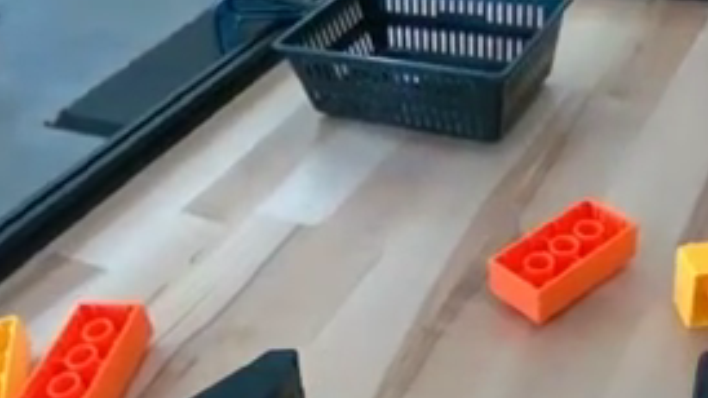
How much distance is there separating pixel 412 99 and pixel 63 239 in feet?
0.697

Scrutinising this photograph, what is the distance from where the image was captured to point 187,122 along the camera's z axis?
1.825ft

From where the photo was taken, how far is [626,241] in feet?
1.213

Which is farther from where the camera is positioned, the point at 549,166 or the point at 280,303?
the point at 549,166

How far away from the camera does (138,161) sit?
0.529m

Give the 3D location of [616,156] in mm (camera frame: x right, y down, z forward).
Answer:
(145, -24, 454)

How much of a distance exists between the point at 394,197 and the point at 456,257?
0.063m

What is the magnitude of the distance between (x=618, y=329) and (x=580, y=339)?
0.059ft

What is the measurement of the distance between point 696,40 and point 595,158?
0.504 ft

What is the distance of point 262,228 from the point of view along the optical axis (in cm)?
45.6

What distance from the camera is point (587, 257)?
359mm

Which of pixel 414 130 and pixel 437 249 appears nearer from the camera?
pixel 437 249

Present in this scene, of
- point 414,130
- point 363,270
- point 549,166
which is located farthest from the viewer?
point 414,130

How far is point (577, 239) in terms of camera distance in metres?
0.373

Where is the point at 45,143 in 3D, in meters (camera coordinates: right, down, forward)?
(-0.843, -0.150, 2.386)

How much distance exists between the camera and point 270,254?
0.438 metres

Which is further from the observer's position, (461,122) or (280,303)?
(461,122)

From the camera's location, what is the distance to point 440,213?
440mm

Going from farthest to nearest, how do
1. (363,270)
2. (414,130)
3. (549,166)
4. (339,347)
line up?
(414,130) → (549,166) → (363,270) → (339,347)

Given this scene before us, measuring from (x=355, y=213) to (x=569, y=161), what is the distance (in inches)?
4.82

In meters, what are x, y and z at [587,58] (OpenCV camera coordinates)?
(0.156, -0.093, 0.548)

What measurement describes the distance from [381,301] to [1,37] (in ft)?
9.789

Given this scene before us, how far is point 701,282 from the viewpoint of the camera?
33.5cm
